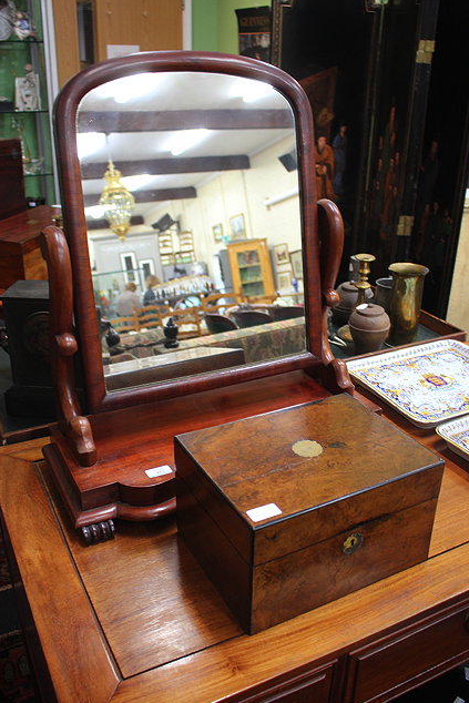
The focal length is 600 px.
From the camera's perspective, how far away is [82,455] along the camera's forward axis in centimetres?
96

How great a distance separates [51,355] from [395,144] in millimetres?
1717

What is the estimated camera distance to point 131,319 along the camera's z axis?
3.62 ft

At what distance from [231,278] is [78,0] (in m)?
2.38

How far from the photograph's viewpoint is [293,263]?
1.18 m

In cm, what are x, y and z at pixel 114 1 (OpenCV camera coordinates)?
(-58, -170, 290)

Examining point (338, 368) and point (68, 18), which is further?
point (68, 18)

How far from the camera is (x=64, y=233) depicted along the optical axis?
97 cm

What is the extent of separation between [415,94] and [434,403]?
133cm

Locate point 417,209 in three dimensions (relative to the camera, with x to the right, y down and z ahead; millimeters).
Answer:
(773, -602, 2514)

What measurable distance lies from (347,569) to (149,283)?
60 centimetres

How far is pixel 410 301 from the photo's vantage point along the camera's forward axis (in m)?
1.59

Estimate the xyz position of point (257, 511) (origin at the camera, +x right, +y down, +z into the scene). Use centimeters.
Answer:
(3, 20, 75)

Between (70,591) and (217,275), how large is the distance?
633 mm

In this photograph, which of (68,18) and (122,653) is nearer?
(122,653)

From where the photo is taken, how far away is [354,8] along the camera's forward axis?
7.17 feet

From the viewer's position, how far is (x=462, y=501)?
1016 millimetres

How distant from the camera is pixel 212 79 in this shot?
1.04 meters

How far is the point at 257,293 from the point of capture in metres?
1.23

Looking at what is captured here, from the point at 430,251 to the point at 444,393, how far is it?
1320 mm

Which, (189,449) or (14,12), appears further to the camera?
(14,12)

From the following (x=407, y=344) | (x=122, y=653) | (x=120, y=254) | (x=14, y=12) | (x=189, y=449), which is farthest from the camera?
(x=14, y=12)

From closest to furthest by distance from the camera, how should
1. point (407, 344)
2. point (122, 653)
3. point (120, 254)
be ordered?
1. point (122, 653)
2. point (120, 254)
3. point (407, 344)
